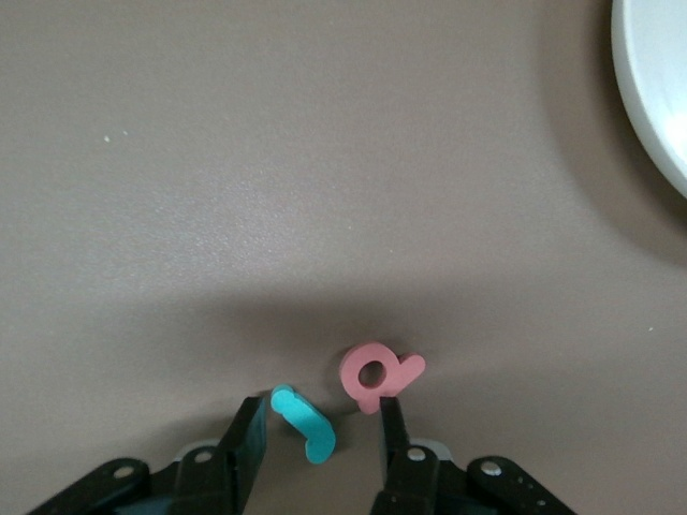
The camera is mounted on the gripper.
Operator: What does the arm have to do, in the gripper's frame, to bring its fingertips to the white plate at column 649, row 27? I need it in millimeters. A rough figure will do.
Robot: 141 millimeters to the right, 162 millimeters up, 29 millimeters forward
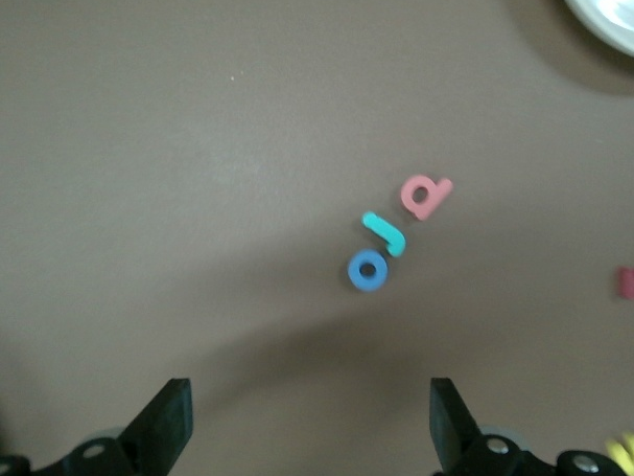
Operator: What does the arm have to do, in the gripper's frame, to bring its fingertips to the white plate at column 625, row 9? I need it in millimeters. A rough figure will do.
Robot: 207 millimeters to the right, 205 millimeters up, 130 millimeters forward
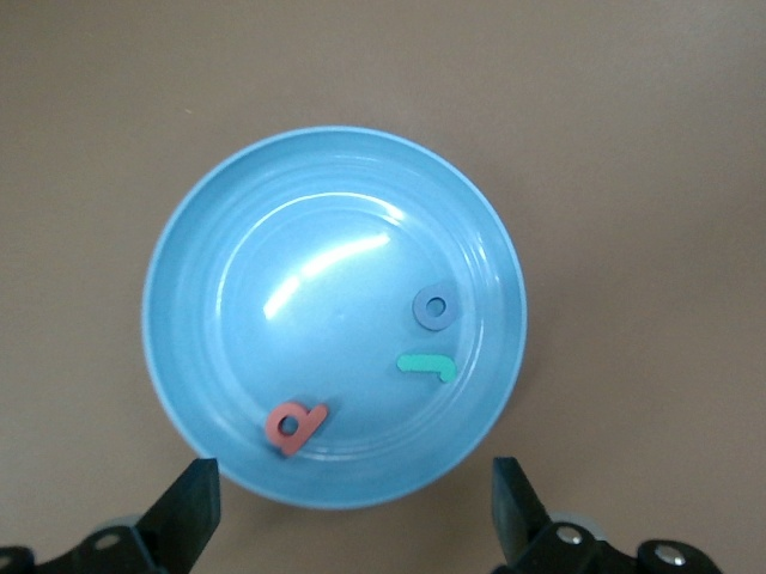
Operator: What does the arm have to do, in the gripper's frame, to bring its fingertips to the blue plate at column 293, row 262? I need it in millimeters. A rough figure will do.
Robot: 41 millimeters to the left, 70 millimeters up, 99 millimeters forward
